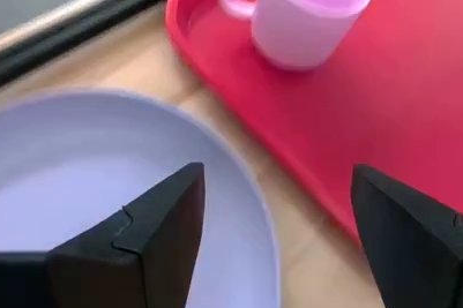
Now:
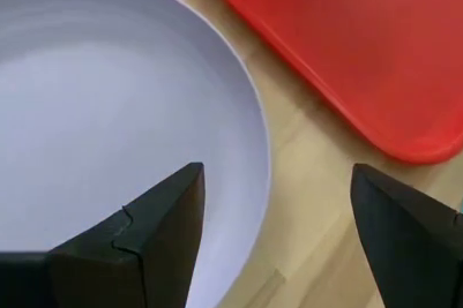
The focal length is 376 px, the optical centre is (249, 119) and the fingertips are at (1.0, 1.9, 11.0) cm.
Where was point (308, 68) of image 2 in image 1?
[314, 179]
